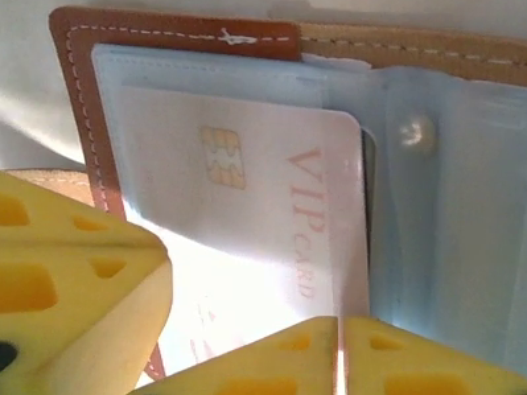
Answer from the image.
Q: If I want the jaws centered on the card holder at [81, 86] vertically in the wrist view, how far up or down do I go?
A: Up 36 millimeters.
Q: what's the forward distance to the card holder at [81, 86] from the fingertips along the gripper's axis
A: 35 millimeters.
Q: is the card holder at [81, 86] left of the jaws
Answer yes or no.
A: Yes.
